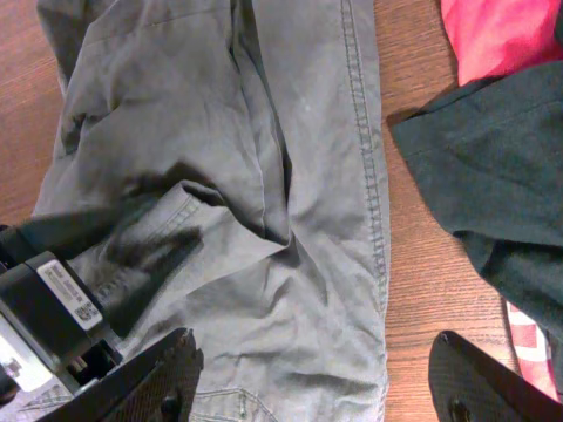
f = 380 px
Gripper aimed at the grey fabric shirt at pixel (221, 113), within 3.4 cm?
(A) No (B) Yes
(A)
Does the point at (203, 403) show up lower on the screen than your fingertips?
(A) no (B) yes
(B)
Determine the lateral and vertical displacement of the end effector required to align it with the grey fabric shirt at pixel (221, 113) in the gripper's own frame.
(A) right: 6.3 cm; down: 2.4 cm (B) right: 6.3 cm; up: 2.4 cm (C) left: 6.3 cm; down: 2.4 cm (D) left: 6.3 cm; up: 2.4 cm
(D)
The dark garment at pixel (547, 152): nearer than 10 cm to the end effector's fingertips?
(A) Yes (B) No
(B)
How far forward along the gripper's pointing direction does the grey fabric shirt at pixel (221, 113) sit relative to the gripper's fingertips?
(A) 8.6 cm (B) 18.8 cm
(B)
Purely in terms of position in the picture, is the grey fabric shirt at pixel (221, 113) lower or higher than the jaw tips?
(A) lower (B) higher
(B)
